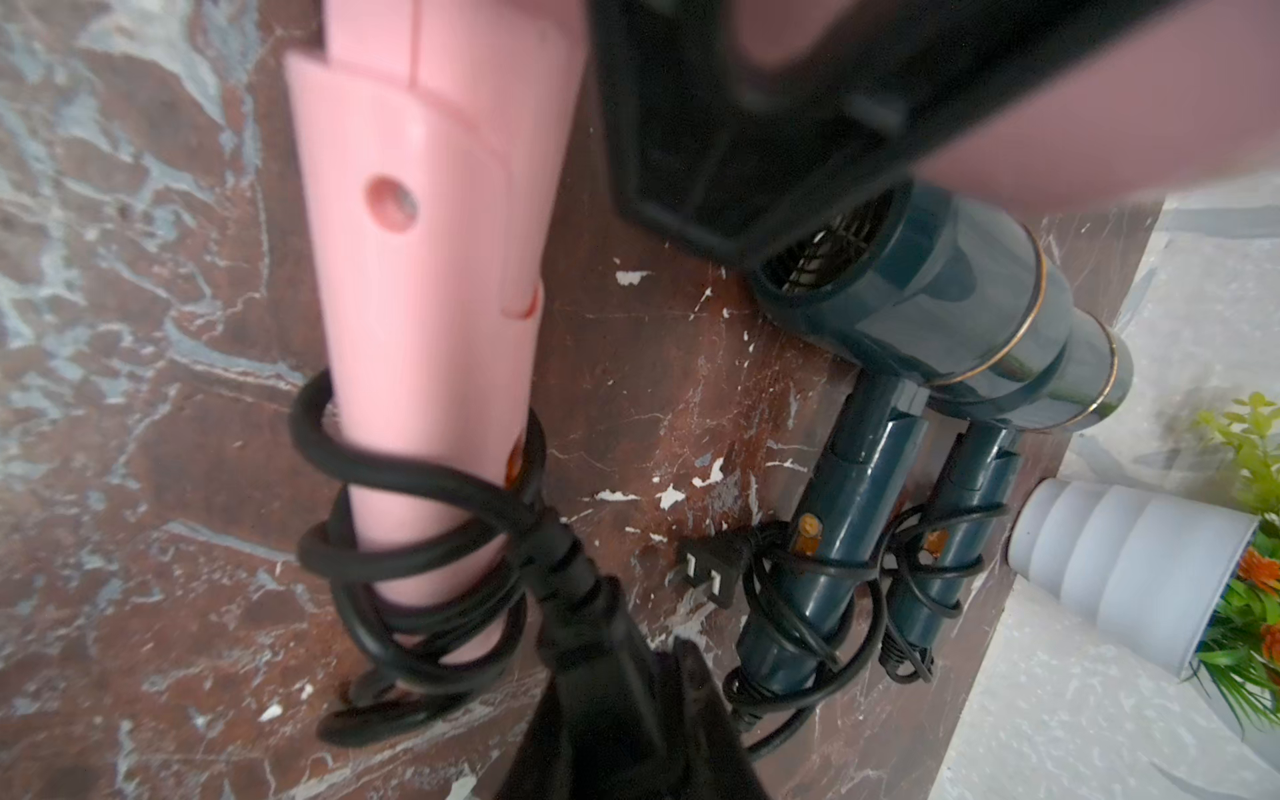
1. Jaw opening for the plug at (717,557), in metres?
0.027 m
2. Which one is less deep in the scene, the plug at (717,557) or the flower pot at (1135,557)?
the plug
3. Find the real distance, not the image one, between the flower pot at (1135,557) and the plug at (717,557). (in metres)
0.388 m
